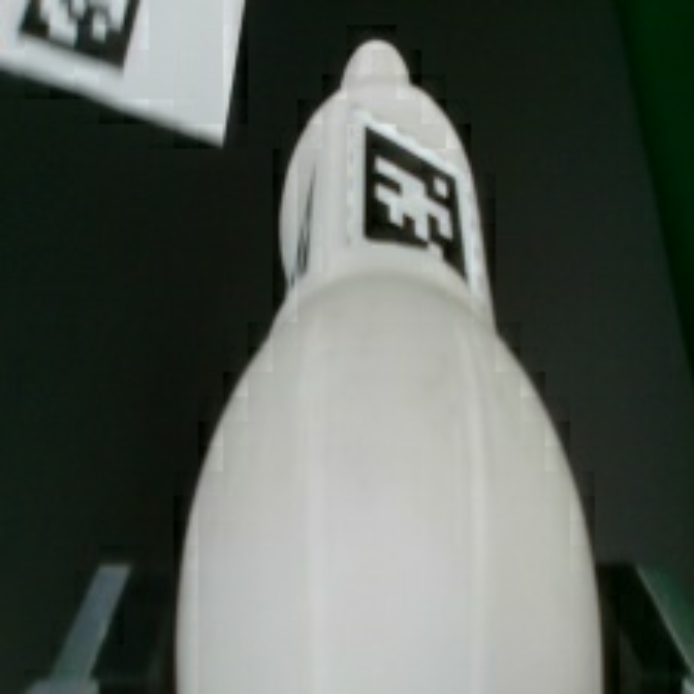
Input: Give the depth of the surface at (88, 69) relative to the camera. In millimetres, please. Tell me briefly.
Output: The surface at (88, 69) sits 226 millimetres from the camera.
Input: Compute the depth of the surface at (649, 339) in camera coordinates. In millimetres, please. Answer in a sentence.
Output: From the viewpoint of this photo, the surface at (649, 339) is 258 millimetres away.
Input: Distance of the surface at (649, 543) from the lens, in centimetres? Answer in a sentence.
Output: Relative to the camera, the surface at (649, 543) sits at a depth of 22.3 centimetres.
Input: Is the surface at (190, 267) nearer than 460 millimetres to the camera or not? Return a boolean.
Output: True
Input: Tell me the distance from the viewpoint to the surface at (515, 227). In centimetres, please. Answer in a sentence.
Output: From where the picture was taken, the surface at (515, 227) is about 26.0 centimetres away.
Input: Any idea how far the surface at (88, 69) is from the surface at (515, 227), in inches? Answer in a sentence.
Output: Taking depth into account, the surface at (88, 69) and the surface at (515, 227) are 8.4 inches apart.
